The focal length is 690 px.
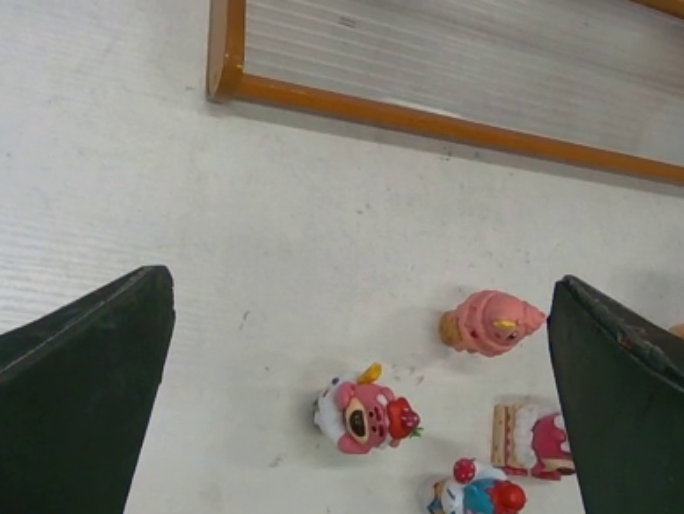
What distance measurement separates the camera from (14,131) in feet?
1.158

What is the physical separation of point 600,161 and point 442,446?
0.240m

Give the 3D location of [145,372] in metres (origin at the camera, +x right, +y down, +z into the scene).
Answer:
(-0.038, 0.022, 0.138)

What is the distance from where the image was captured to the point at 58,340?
0.339ft

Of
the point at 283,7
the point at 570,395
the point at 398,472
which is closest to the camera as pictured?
the point at 570,395

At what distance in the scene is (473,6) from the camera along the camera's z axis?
0.507 metres

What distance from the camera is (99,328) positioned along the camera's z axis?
11.5 centimetres

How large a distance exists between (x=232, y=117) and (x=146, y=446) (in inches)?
7.29

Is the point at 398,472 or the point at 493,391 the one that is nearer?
the point at 398,472

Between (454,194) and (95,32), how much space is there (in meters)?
0.242

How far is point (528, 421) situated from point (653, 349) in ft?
1.161

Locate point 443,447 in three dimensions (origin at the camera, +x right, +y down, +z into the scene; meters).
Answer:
(0.062, 0.114, 0.419)

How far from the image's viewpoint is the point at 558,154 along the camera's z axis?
1.592 feet

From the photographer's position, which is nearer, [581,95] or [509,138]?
[509,138]

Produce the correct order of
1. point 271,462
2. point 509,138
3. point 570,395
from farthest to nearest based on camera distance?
point 509,138
point 271,462
point 570,395

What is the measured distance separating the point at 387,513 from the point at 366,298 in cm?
12.1

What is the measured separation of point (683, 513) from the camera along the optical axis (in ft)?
0.273

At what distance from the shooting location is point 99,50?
38.0cm

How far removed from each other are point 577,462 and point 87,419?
0.086 meters

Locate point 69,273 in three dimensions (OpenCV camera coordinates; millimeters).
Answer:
(-134, 8, 351)

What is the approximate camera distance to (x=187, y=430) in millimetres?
360

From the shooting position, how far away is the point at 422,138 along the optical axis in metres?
0.460

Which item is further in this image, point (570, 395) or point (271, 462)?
point (271, 462)
